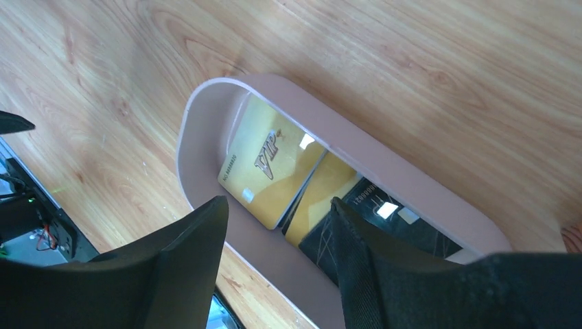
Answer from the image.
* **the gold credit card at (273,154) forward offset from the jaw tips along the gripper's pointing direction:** 3.8 cm
